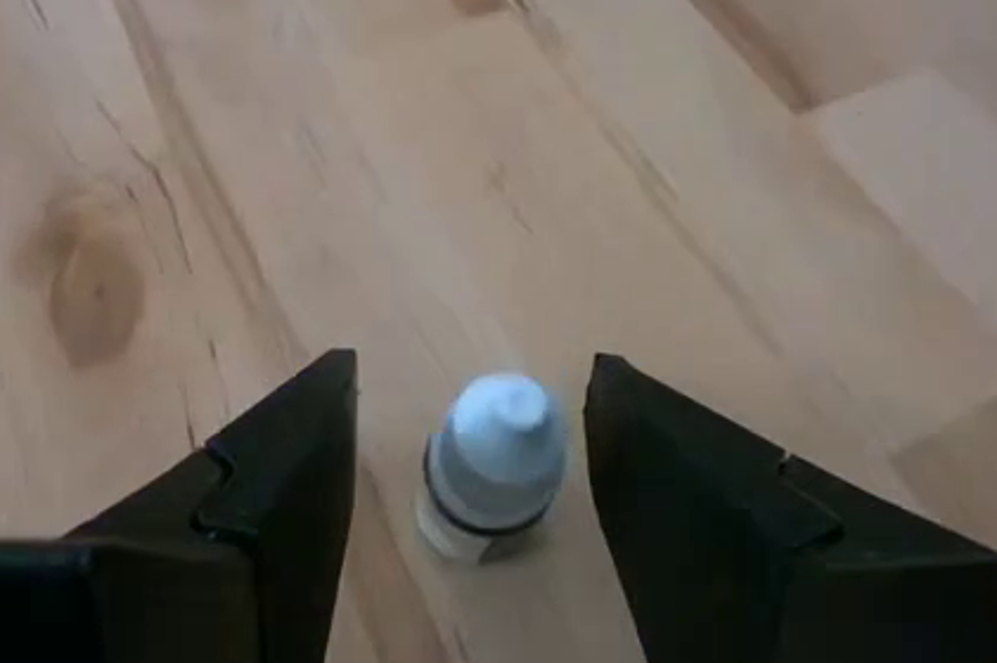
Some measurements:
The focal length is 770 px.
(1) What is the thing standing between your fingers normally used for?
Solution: It looks like a small dropper-style bottle, which is normally used to hold a liquid and dispense it in small amounts.
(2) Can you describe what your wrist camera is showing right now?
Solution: A small bottle with a pale blue-white, tapered top stands upright between two black gripper fingers. Beneath it is a light wooden surface with visible grain, dark streaks and a brown knot on the left.
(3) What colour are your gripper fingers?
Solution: My gripper fingers are black.
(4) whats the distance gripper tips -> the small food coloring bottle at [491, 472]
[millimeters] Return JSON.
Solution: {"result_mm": 17}
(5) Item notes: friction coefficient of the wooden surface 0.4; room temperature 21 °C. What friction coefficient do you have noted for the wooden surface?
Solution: The friction coefficient noted for the wooden surface is 0.4.
